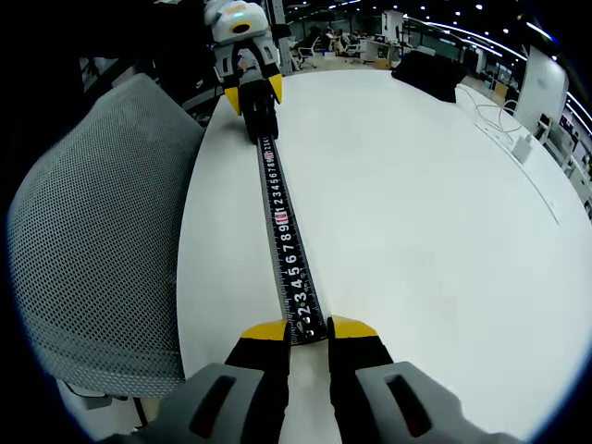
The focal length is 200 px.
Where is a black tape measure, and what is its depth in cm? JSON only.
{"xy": [299, 300], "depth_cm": 12.8}
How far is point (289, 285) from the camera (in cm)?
13.6
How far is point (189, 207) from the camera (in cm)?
20.7
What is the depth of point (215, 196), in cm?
21.2
